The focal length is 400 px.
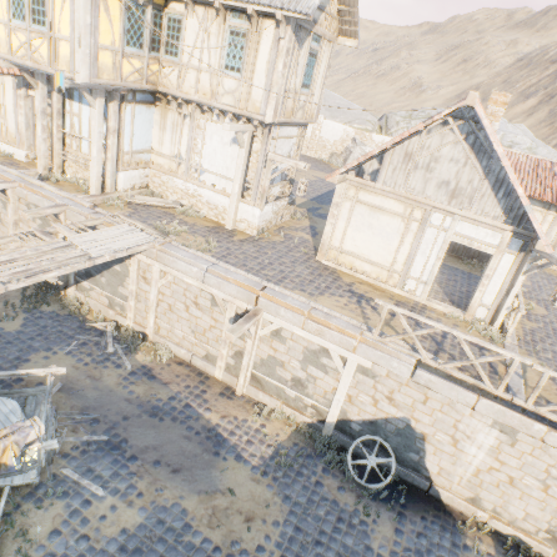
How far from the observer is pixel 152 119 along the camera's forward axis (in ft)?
48.9

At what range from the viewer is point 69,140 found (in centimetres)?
1512

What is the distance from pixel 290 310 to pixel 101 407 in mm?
5516

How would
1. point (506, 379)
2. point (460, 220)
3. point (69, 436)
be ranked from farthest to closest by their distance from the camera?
point (460, 220)
point (69, 436)
point (506, 379)

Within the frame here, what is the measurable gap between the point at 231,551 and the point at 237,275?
6.28m

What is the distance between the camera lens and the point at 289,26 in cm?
1118

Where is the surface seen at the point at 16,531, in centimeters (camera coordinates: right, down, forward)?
(-484, 466, 780)

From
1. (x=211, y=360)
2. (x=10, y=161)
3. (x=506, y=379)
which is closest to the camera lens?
(x=506, y=379)

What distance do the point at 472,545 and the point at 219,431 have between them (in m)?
6.54

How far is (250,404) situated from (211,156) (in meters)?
8.62

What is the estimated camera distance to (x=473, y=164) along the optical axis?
1051cm

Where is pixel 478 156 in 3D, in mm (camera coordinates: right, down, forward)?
(5372, -3279, 10414)

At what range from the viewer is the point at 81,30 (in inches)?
417

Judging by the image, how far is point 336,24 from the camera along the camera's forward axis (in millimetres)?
14075

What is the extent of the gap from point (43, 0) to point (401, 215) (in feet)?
39.0

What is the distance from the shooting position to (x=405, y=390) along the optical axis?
389 inches

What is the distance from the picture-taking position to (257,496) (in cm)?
950

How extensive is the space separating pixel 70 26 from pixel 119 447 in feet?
36.4

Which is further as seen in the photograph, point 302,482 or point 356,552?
point 302,482

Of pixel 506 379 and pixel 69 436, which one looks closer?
pixel 506 379

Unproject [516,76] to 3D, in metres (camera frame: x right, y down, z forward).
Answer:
(42.04, -35.70, 67.71)

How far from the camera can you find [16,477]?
8148 millimetres

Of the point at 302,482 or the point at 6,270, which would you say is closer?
the point at 6,270
